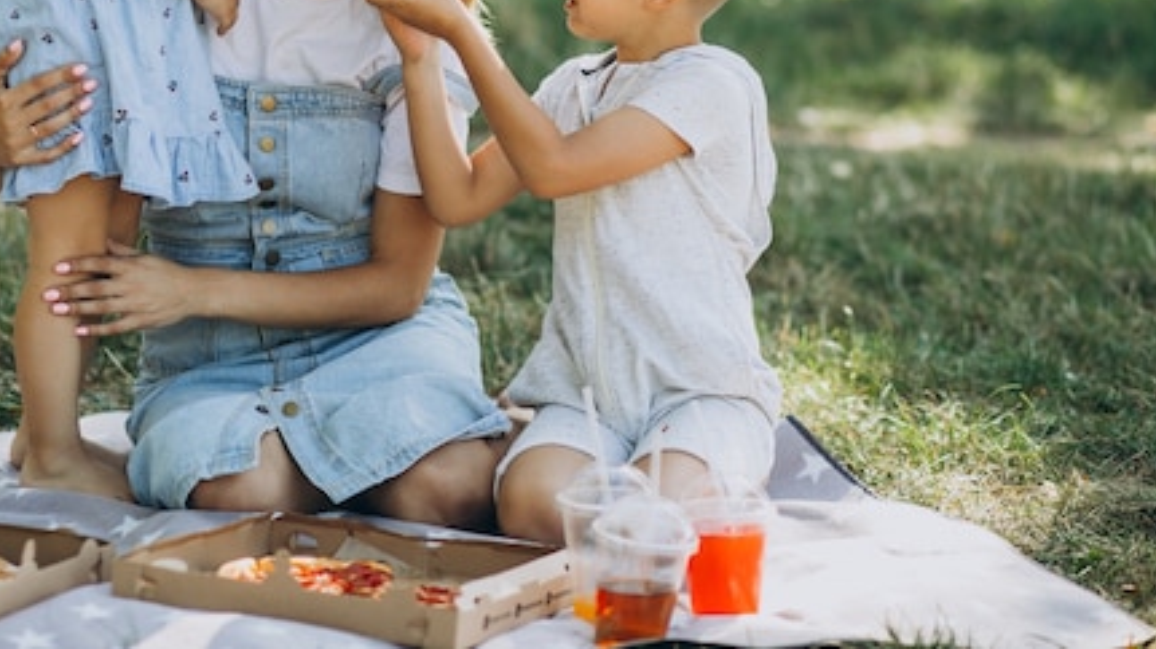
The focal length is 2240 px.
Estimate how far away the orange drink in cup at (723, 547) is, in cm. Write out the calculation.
Endpoints: (727, 493), (727, 616)
Actual size ≈ 17.1 cm
Size in pixels = 616 − 493 = 123 px
Depth = focal length × actual size / size in pixels = 2240 × 17.1 / 123 = 311.4 cm
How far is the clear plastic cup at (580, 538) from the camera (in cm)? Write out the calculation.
Endpoints: (636, 470), (574, 614)
Actual size ≈ 21.5 cm
Size in pixels = √((636 − 574)² + (614 − 470)²) = 157 px
Depth = focal length × actual size / size in pixels = 2240 × 21.5 / 157 = 306.8 cm
